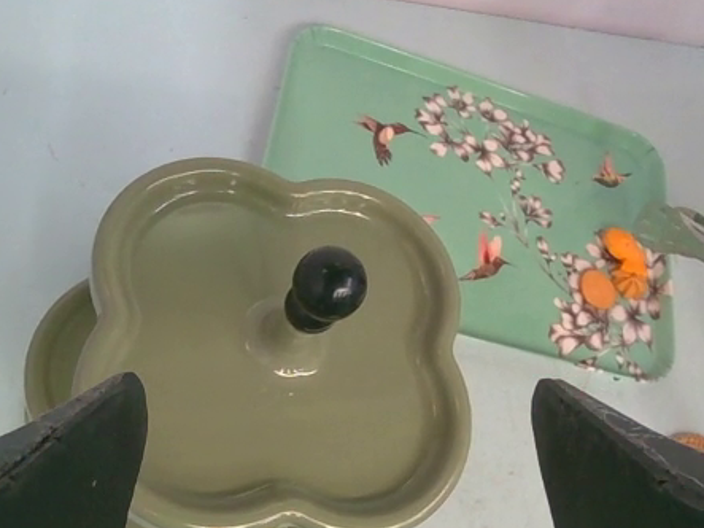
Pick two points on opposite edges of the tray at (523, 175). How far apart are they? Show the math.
Real size ≈ 44.9 cm
Edges: (271, 136), (668, 272)
Size in pixels = √((668 − 271)² + (272 − 136)²) = 420 px
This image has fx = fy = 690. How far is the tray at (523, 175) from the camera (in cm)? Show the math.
Depth = focal length × real size ÷ size in pixels = 690 × 44.9 ÷ 420 = 73.8 cm
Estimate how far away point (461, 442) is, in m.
0.322
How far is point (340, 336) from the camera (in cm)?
33.3
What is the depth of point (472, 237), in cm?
68.6
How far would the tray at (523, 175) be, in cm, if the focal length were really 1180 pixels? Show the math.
Depth = focal length × real size ÷ size in pixels = 1180 × 44.9 ÷ 420 = 126.1 cm
